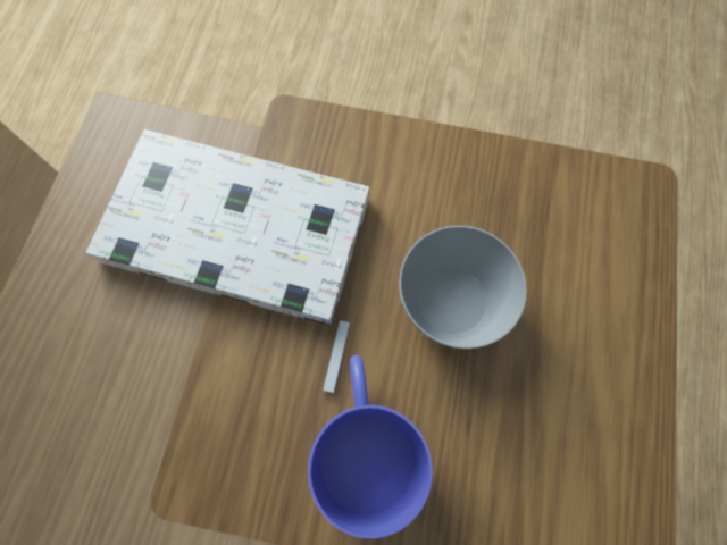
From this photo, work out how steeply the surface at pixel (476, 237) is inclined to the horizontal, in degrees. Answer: 78°
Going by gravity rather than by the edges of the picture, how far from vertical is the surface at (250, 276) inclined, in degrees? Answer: 90°
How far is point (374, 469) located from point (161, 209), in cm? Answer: 28.7 cm
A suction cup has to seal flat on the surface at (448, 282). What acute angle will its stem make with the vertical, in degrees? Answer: 0°
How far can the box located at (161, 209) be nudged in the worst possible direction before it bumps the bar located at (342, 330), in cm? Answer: 0.7 cm
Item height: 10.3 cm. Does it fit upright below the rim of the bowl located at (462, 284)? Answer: nope
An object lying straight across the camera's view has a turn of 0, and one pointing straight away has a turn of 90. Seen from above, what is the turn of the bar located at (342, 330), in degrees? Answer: 77°
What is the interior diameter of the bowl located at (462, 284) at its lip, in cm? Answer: 9.9 cm
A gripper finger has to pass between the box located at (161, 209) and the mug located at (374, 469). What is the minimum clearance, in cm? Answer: 3.9 cm
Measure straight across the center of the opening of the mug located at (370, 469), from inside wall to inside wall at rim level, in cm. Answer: 8.1 cm
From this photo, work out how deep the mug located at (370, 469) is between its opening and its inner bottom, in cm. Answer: 6.4 cm
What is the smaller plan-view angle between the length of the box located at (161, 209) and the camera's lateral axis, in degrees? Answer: 15°
